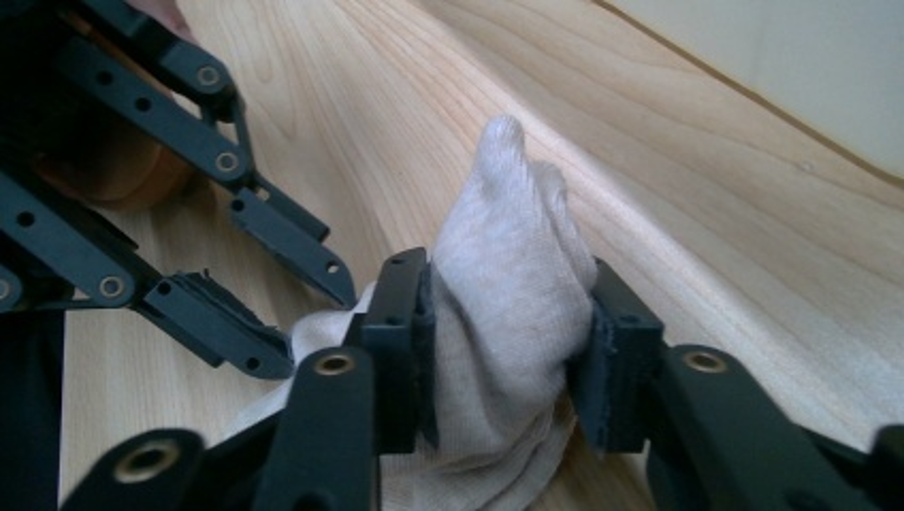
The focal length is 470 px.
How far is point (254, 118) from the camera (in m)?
0.209
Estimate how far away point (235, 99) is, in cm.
12.3
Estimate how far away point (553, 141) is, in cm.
14.0
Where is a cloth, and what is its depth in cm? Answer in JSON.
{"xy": [512, 288], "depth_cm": 7.7}
